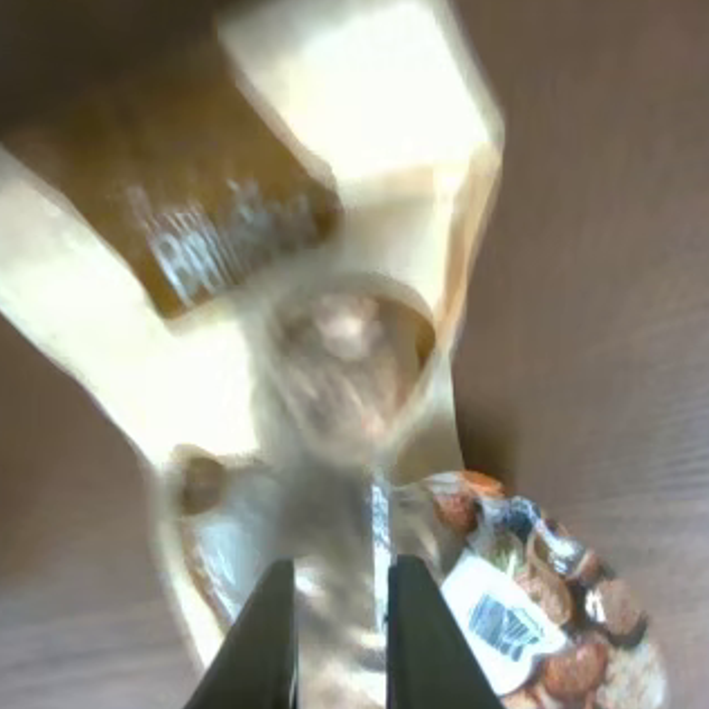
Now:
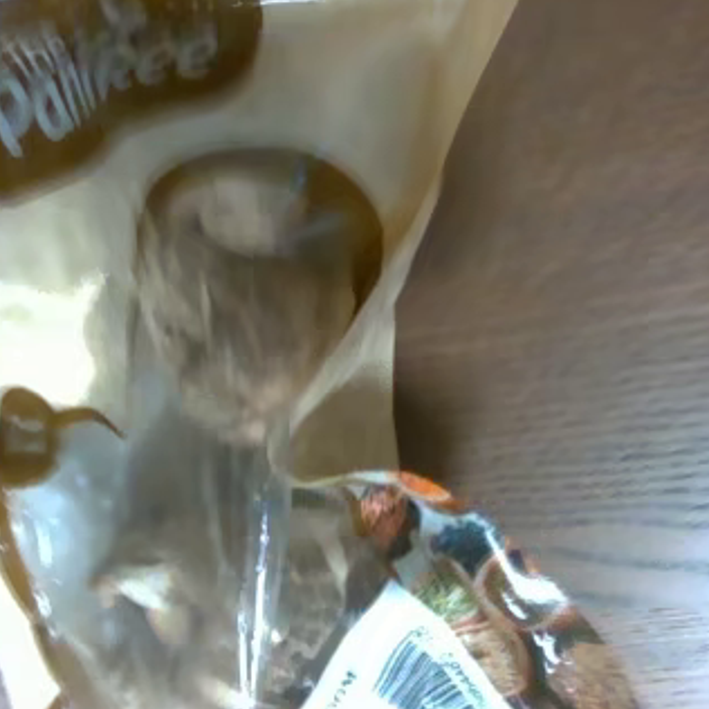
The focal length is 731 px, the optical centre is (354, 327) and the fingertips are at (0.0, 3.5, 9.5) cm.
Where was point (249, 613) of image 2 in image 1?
[371, 580]
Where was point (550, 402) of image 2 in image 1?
[575, 410]
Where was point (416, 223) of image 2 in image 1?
[454, 308]
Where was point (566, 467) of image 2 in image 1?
[592, 455]
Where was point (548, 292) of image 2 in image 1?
[564, 325]
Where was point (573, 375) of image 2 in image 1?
[589, 385]
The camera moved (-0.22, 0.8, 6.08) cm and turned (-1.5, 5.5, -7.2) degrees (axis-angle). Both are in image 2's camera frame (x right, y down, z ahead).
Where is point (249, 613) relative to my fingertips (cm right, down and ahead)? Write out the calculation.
In image 1: (371, 580)
Lens distortion: small
With the camera's turn undone = (371, 580) rotated by (1.5, -5.5, 7.2) degrees = (270, 556)
Shift in y = 556 - 613 = -57 px
Pixels from centre = 556 - 327 = 229 px
Depth = (focal length × move down - pixels from centre × move ahead) / shift = (731 × 0.8 - 229 × 6.08) / (-57) = (584.8 - 1392.32) / (-57) = -807.52 / (-57) = 14.2 cm
Right of the camera = (x - centre x) × depth / focal length = (249 - 354) × 14.2 / 731 = -2.0 cm
Down from the camera = (y - centre y) × depth / focal length = (613 - 327) × 14.2 / 731 = 5.6 cm
From the fingertips = (right, down, depth) - fingertips = (-2.0, 5.6, 14.2) - (0.0, 3.5, 9.5) = (-2.0, 2.1, 4.7) cm
Would the fingertips close on that exact spot? no
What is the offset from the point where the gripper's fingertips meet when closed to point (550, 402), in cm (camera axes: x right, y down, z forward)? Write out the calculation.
In image 1: (575, 410)
Lens distortion: small
With the camera's turn undone = (575, 410) rotated by (1.5, -5.5, 7.2) degrees = (489, 411)
Shift in x = 489 - 550 = -61 px
Pixels from centre = 489 - 354 = 135 px
Depth = (focal length × move right - pixels from centre × move ahead) / shift = (731 × (-0.22) - 135 × 6.08) / (-61) = (-160.82 - 820.8) / (-61) = -981.62 / (-61) = 16.1 cm
Right of the camera = (x - centre x) × depth / focal length = (550 - 354) × 16.1 / 731 = 4.3 cm
Down from the camera = (y - centre y) × depth / focal length = (402 - 327) × 16.1 / 731 = 1.7 cm
From the fingertips = (right, down, depth) - fingertips = (4.3, 1.7, 16.1) - (0.0, 3.5, 9.5) = (4.3, -1.8, 6.6) cm
Would the fingertips close on that exact spot? no
